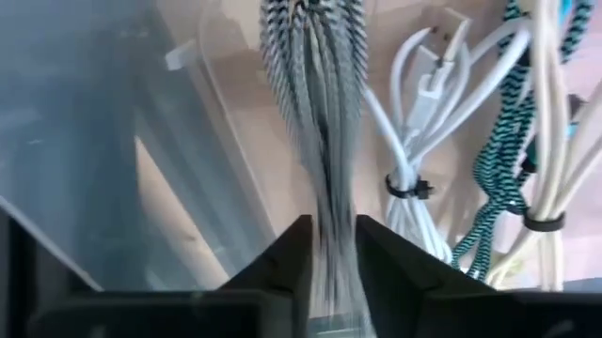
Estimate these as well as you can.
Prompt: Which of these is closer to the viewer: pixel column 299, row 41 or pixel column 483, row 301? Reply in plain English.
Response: Between pixel column 299, row 41 and pixel column 483, row 301, the one more in the foreground is pixel column 483, row 301.

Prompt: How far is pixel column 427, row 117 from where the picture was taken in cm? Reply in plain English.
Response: Pixel column 427, row 117 appears at a camera distance of 11.0 cm.

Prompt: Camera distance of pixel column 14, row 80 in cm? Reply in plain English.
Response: Relative to the camera, pixel column 14, row 80 sits at a depth of 12.9 cm.

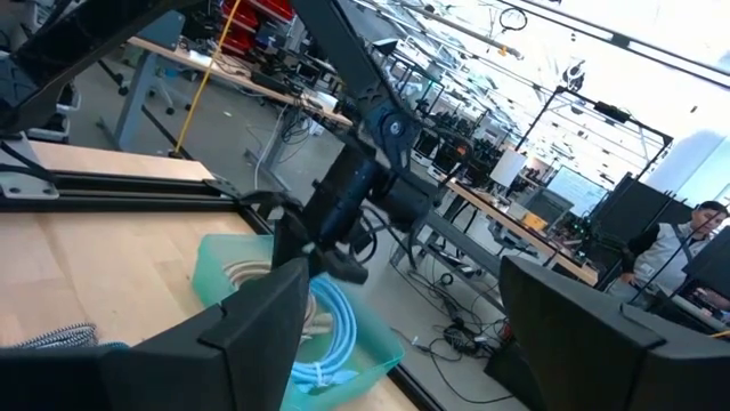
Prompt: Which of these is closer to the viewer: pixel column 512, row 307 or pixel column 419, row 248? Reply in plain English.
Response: Between pixel column 512, row 307 and pixel column 419, row 248, the one more in the foreground is pixel column 512, row 307.

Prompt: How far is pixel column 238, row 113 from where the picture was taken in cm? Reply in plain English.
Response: Pixel column 238, row 113 appears at a camera distance of 442.1 cm.

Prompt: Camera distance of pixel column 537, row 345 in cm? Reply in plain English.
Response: Relative to the camera, pixel column 537, row 345 sits at a depth of 8.5 cm.

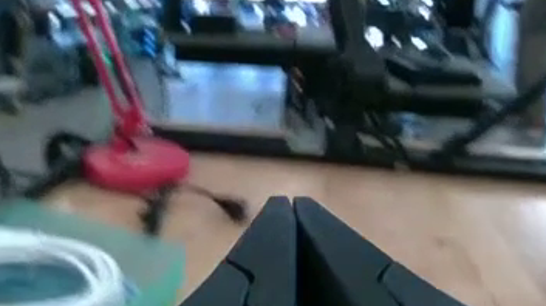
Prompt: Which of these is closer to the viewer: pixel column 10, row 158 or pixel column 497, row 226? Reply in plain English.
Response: Between pixel column 10, row 158 and pixel column 497, row 226, the one more in the foreground is pixel column 497, row 226.

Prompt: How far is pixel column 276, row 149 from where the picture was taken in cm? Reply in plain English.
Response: Pixel column 276, row 149 appears at a camera distance of 79.4 cm.

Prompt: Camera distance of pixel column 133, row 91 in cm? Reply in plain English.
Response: Relative to the camera, pixel column 133, row 91 sits at a depth of 68.5 cm.

